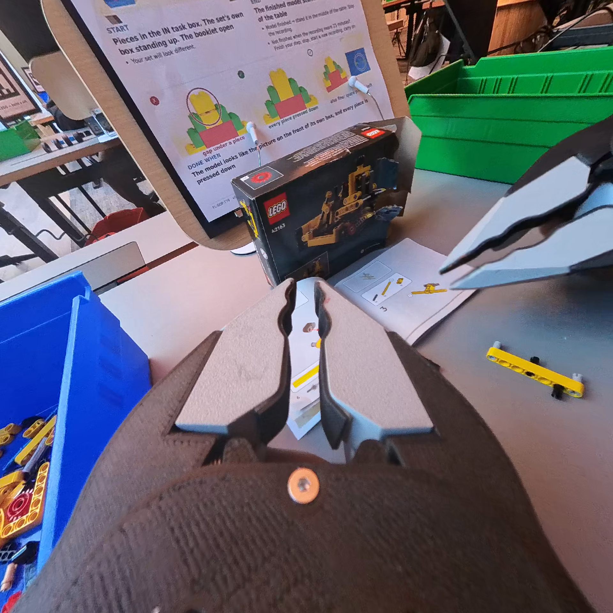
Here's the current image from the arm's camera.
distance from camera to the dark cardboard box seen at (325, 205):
22.8 cm
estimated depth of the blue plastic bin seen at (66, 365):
13.5 cm
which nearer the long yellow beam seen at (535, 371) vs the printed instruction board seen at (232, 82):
the long yellow beam
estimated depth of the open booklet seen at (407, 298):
25.0 cm
